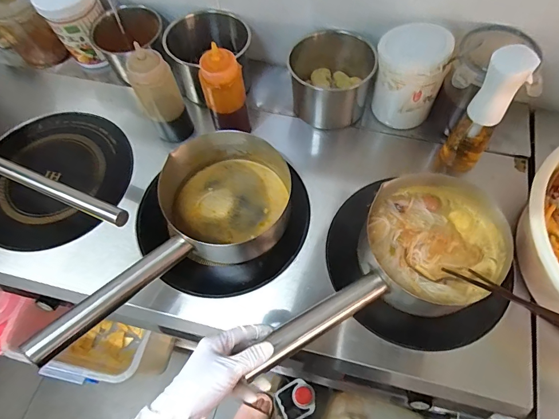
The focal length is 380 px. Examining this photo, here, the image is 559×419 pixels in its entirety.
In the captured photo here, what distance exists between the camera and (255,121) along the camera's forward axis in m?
0.73

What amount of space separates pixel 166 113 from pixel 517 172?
0.61 m

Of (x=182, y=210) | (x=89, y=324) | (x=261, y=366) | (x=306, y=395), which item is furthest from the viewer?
(x=306, y=395)

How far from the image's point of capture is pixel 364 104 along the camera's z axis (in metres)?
0.71

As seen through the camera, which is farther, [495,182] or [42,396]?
[42,396]

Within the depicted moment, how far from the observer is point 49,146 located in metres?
0.74

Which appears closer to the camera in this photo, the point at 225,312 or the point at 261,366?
the point at 261,366

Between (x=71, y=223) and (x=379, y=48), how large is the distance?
590mm

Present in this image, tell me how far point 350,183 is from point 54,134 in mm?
597

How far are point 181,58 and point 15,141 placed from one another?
1.143 feet

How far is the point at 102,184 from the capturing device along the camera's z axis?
2.220ft

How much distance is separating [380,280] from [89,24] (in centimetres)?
69.2

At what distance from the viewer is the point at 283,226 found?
0.59 metres

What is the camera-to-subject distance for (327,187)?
829mm

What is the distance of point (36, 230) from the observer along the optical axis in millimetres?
675

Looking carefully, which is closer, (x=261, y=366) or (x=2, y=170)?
(x=261, y=366)

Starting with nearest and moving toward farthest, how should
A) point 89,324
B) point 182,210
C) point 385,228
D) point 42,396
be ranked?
point 89,324
point 385,228
point 182,210
point 42,396

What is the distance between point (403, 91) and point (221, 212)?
36.0 centimetres

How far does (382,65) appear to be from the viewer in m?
0.61

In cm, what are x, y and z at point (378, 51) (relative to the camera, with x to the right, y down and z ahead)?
(15.9, -25.2, 60.8)

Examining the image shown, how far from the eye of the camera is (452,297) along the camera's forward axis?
525 mm

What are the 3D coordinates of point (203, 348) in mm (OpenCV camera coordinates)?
(-80, 146, 398)

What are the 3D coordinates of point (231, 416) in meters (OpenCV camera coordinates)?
(-0.155, 0.668, 1.203)
